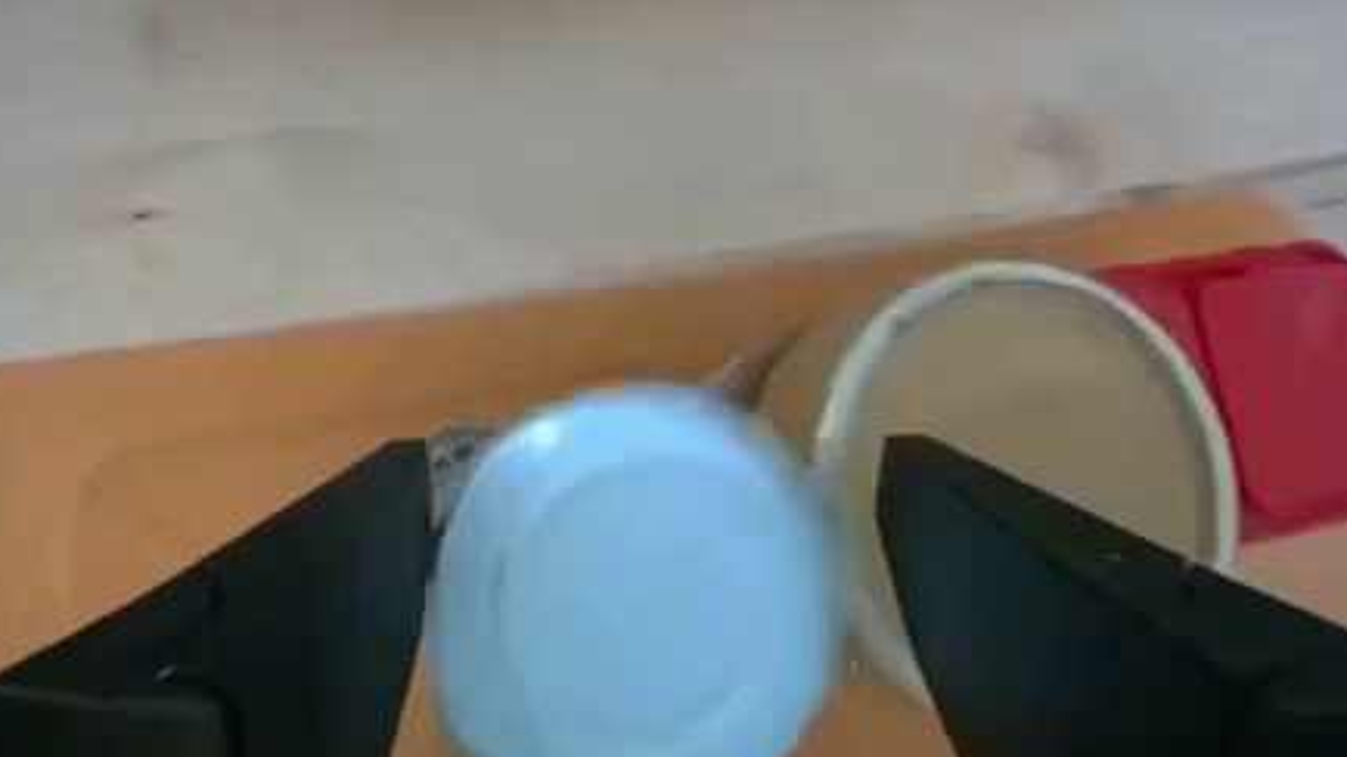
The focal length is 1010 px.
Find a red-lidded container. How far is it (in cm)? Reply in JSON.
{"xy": [1286, 376], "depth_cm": 16.3}
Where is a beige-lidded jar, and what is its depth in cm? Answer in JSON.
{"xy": [1038, 432], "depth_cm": 12.8}
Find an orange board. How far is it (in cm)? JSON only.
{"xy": [51, 522], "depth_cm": 20.3}
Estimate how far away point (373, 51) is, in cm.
23.4
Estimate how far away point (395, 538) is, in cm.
8.8
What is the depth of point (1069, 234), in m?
0.259
